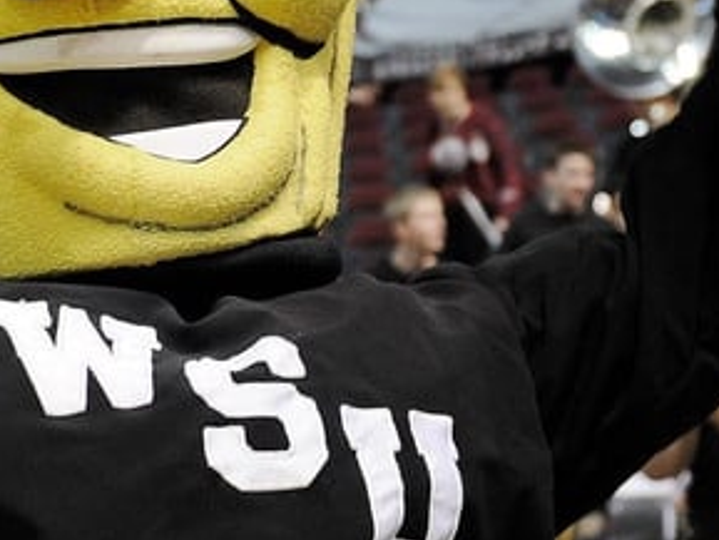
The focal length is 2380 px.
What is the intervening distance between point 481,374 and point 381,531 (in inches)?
7.4

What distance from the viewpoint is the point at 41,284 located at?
1819mm

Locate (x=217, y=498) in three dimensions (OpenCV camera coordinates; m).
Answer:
(-0.10, 0.16, 1.71)

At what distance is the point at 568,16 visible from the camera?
562 inches

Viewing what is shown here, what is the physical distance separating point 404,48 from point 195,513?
44.3ft

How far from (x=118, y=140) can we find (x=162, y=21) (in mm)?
102

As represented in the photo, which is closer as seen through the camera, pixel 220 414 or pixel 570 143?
pixel 220 414

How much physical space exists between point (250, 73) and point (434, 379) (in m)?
0.30

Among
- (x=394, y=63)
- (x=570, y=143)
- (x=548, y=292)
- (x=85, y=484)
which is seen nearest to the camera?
(x=85, y=484)

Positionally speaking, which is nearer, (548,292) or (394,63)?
(548,292)

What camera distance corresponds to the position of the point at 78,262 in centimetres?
184

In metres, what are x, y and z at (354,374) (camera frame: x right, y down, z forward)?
(0.00, 0.08, 1.81)

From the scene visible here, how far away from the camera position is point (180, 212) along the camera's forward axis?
5.96ft

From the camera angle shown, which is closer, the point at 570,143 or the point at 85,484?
the point at 85,484

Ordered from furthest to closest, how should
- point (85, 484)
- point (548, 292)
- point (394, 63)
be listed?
1. point (394, 63)
2. point (548, 292)
3. point (85, 484)

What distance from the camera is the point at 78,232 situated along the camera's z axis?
1834mm

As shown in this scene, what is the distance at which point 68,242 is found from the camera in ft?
6.03

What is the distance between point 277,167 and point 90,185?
16 centimetres

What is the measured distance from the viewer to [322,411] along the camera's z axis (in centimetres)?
177

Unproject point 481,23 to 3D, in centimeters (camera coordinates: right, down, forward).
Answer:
(76, -153, 1484)

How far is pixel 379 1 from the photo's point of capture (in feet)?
50.8

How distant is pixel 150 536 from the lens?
66.2 inches

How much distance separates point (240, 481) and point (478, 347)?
0.92 ft
